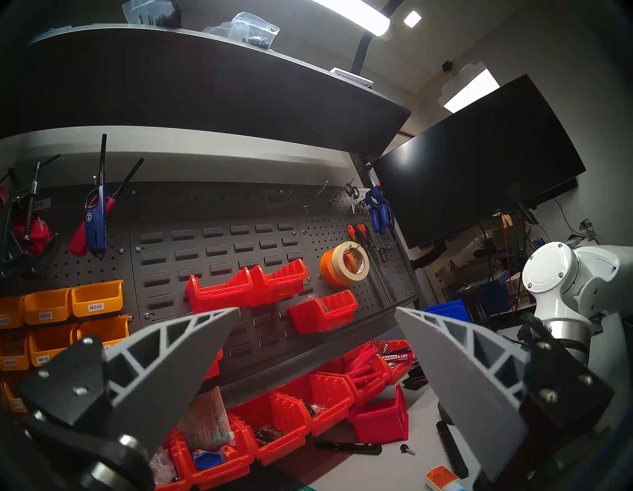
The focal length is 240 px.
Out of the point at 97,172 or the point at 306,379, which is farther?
the point at 97,172

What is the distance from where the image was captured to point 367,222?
0.97m

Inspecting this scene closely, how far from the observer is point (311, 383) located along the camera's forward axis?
21.06 inches

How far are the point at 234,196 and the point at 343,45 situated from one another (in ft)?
5.95

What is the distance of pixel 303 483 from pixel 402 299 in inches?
26.82

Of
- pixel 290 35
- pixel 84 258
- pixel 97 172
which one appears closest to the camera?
pixel 84 258

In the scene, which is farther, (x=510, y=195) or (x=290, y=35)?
(x=290, y=35)

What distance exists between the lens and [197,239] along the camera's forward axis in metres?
0.59

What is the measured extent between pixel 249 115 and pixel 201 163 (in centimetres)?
24.5

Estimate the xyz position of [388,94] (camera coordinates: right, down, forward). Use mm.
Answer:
(709, -1486, 2195)

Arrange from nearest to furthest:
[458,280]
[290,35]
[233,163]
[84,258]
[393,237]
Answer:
[84,258] < [233,163] < [393,237] < [458,280] < [290,35]

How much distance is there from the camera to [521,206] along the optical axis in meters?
1.20

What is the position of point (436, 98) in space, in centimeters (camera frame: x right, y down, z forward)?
(61.5, -75.6, 111.6)

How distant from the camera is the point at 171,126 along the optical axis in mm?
640

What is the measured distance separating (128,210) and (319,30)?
185.0cm

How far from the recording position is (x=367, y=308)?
2.595 ft

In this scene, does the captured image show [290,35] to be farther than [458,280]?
Yes

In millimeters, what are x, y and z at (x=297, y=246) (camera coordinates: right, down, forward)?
(-55, 0, 742)

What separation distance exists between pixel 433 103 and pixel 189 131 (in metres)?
1.17

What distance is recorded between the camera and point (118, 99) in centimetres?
48.7

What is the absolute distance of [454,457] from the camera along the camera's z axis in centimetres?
28.5

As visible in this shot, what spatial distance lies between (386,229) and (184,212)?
74.9 cm

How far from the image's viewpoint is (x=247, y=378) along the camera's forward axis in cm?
52.9
